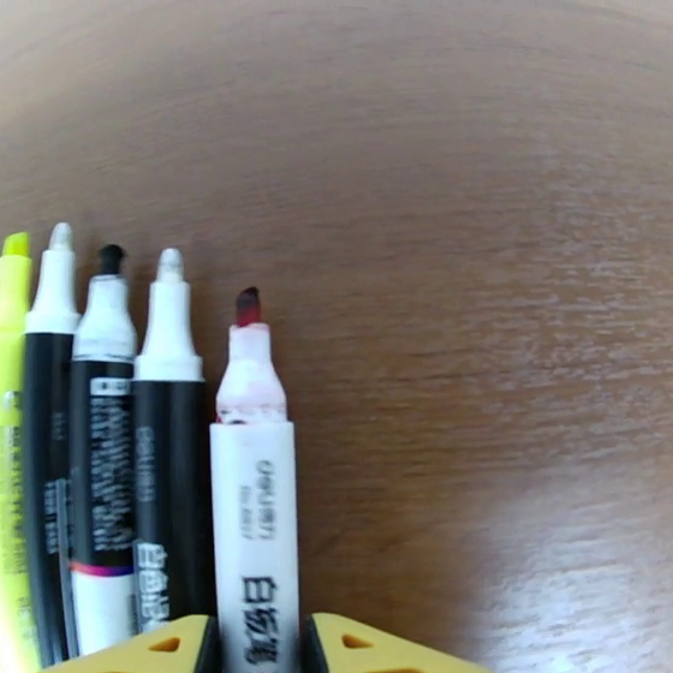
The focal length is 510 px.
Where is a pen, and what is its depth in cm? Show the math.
Pixel: (251, 434)
Endpoints: (212, 510), (295, 507)
Span in pixels = sqrt((295 - 212)^2 + (510 - 507)^2) = 83 px
Actual span ≈ 1.4 cm
Distance from the camera = focal length * actual span / span in pixels = 510 * 1.4 / 83 = 8.6 cm
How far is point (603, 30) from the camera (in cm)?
8.2
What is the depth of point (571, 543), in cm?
8.4
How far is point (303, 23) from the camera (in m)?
0.104
